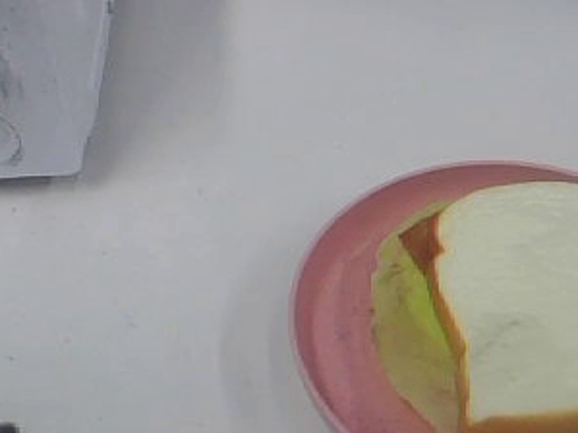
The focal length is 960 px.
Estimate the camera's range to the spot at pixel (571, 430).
38.5cm
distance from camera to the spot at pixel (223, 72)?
63.2cm
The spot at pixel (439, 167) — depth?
50.7cm
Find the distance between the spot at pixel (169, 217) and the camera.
53.8cm
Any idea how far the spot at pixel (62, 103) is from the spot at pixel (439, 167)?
19.9cm
